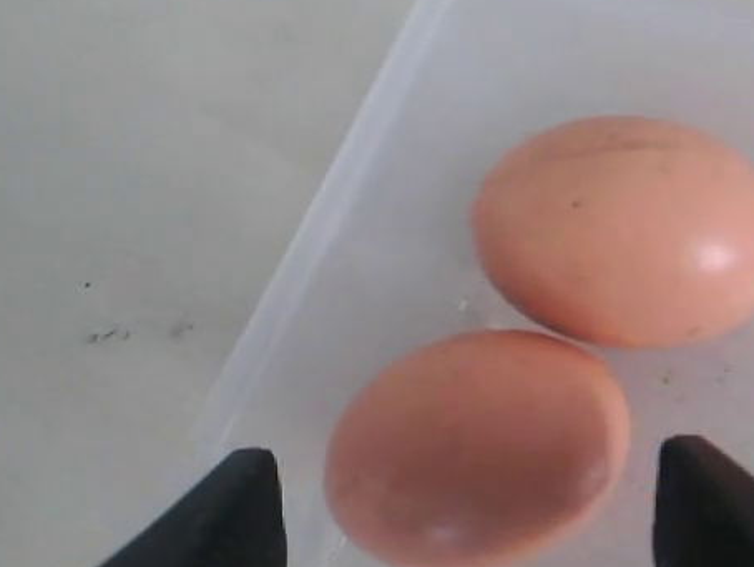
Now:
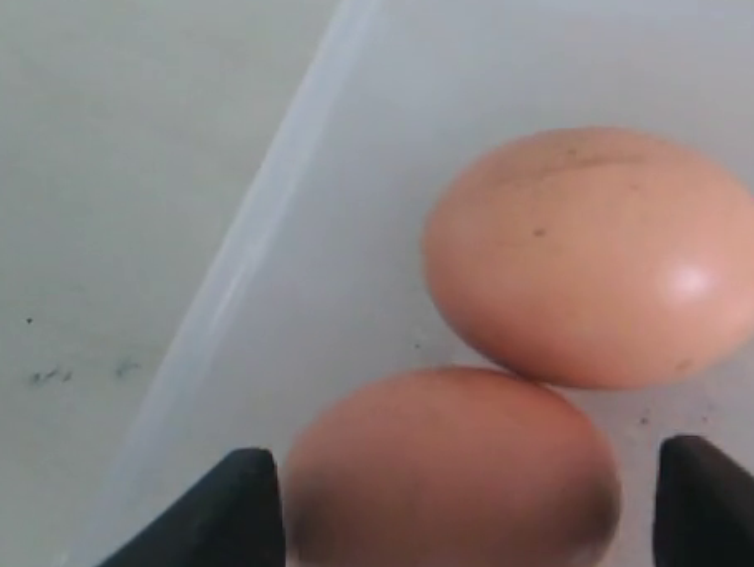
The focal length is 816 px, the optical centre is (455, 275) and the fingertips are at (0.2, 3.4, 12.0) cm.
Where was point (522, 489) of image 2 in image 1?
[548, 439]
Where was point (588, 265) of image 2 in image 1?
[620, 237]
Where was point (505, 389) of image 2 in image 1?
[538, 349]
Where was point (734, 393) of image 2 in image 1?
[747, 357]
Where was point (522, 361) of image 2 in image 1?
[556, 320]
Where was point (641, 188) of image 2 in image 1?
[670, 171]
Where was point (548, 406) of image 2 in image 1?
[577, 363]
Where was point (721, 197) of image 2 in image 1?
[741, 182]
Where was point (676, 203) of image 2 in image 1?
[701, 186]
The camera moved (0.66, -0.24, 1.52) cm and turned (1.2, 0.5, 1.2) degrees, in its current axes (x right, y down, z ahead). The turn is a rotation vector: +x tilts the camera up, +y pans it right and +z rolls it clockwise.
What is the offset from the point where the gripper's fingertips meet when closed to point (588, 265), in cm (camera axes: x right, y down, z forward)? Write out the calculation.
In image 1: (620, 237)
Lens distortion: small
Corrected for the turn = (620, 237) rotated by (-1.2, -0.5, -1.2) degrees = (612, 251)
Shift in x = 612 - 588 = 24 px
Pixels from centre = 612 - 455 = 157 px
Depth = (focal length * move right - pixels from centre * move ahead) / shift = (816 * 0.66 - 157 * 1.52) / 24 = (538.56 - 238.64) / 24 = 299.92 / 24 = 12.5 cm
Right of the camera = (x - centre x) * depth / focal length = (588 - 455) * 12.5 / 816 = 2.0 cm
Down from the camera = (y - centre y) * depth / focal length = (265 - 275) * 12.5 / 816 = -0.2 cm
From the fingertips = (right, down, depth) - fingertips = (2.0, -0.2, 12.5) - (0.2, 3.4, 12.0) = (1.8, -3.6, 0.5) cm
Is that point where the fingertips would close? no
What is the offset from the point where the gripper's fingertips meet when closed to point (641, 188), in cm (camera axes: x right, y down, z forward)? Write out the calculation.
In image 1: (670, 171)
Lens distortion: small
Corrected for the turn = (670, 171) rotated by (-1.2, -0.5, -1.2) degrees = (660, 184)
Shift in x = 660 - 641 = 19 px
Pixels from centre = 660 - 455 = 205 px
Depth = (focal length * move right - pixels from centre * move ahead) / shift = (816 * 0.66 - 205 * 1.52) / 19 = (538.56 - 311.6) / 19 = 226.96 / 19 = 11.9 cm
Right of the camera = (x - centre x) * depth / focal length = (641 - 455) * 11.9 / 816 = 2.7 cm
Down from the camera = (y - centre y) * depth / focal length = (188 - 275) * 11.9 / 816 = -1.3 cm
From the fingertips = (right, down, depth) - fingertips = (2.7, -1.3, 11.9) - (0.2, 3.4, 12.0) = (2.5, -4.7, -0.1) cm
Is that point where the fingertips would close? no
